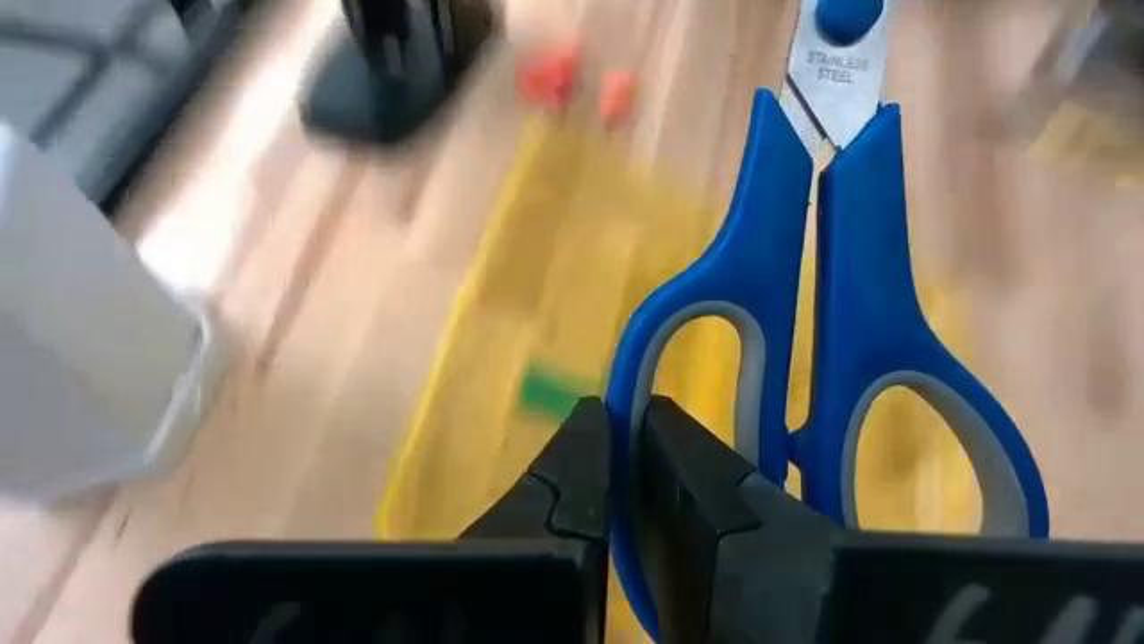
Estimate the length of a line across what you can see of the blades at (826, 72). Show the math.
Physical size ~ 1.6 cm
Edge pixels: (787, 66), (879, 80)
Apparent size = sqrt((879 - 787)**2 + (80 - 66)**2) = 93 px
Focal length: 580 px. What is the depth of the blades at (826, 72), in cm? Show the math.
Distance = focal length * physical size / apparent size = 580 * 1.6 / 93 = 10.0 cm
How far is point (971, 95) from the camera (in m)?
0.380
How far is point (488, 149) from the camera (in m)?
0.371
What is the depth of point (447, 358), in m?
0.309
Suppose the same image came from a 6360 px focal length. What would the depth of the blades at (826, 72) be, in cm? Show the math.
Distance = focal length * physical size / apparent size = 6360 * 1.6 / 93 = 109.4 cm
